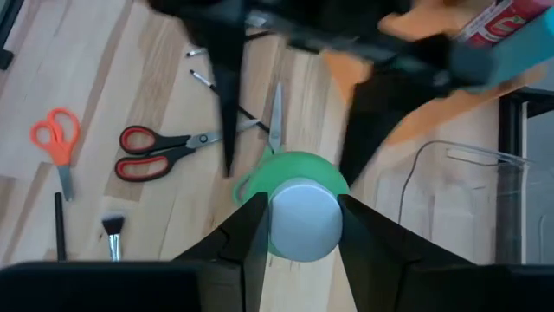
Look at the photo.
Question: camera to pixel column 514, row 21 distance pls
No need to be exact.
Answer: 34 cm

Question: Seen from the camera, which is farther off, pixel column 200, row 181 or pixel column 417, row 22?
Answer: Pixel column 417, row 22

Question: Estimate depth: pixel column 343, row 228. No need to be exact.
Answer: 9 cm

